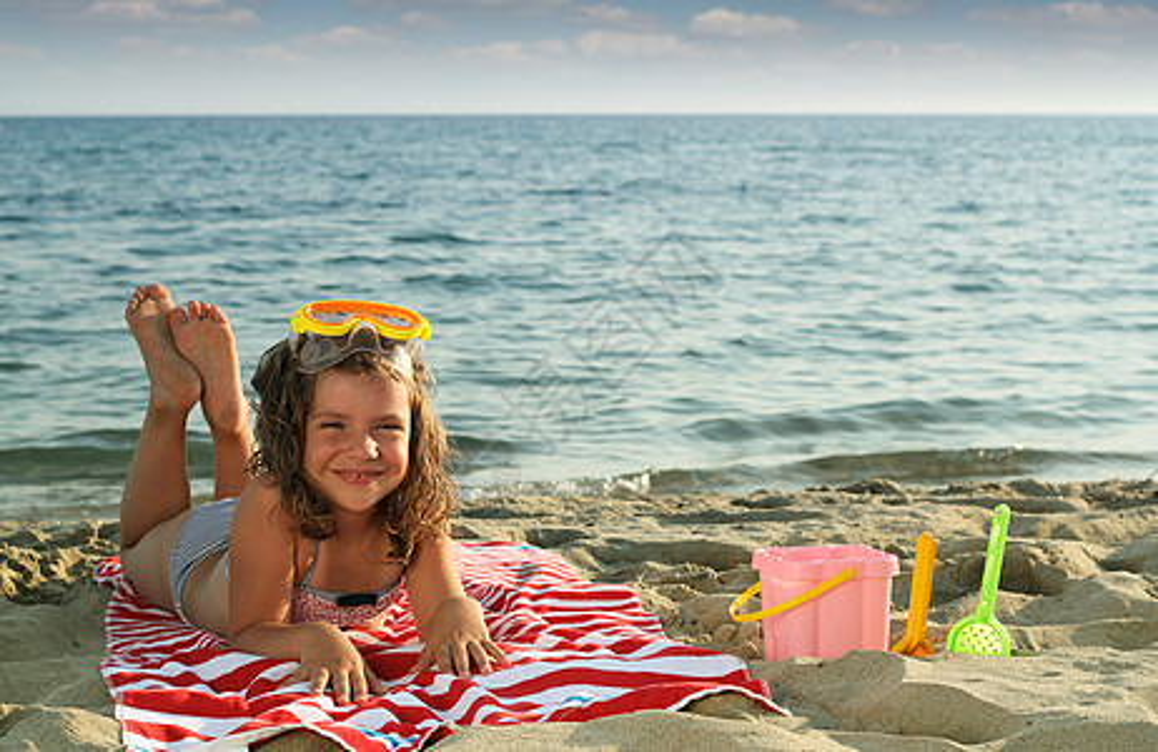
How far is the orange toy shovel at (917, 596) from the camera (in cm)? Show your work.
Opposite edges: (931, 535), (902, 655)
Actual size ≈ 31.6 cm
Apparent size = √((931 - 902)² + (655 - 535)²) = 123 px
Focal length ≈ 1120 px
Distance = focal length · actual size / apparent size = 1120 · 31.6 / 123 = 287.7 cm
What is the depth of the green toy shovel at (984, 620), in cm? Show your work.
Opposite edges: (996, 506), (995, 656)
Actual size ≈ 38.7 cm
Apparent size = √((996 - 995)² + (656 - 506)²) = 150 px
Distance = focal length · actual size / apparent size = 1120 · 38.7 / 150 = 289.0 cm
